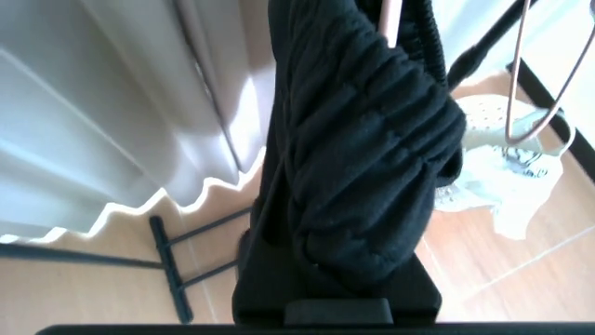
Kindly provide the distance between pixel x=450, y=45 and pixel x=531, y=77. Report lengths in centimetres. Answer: Straight line: 70.8cm.
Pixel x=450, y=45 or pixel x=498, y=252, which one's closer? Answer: Going with pixel x=450, y=45.
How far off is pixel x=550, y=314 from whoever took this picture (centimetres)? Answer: Its depth is about 110.8cm.
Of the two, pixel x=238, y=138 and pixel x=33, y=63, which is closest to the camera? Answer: Pixel x=33, y=63, it seems.
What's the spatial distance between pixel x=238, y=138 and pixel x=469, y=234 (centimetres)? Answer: About 98.1cm.
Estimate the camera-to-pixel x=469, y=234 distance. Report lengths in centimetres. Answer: The camera is 121.6cm from pixel x=469, y=234.
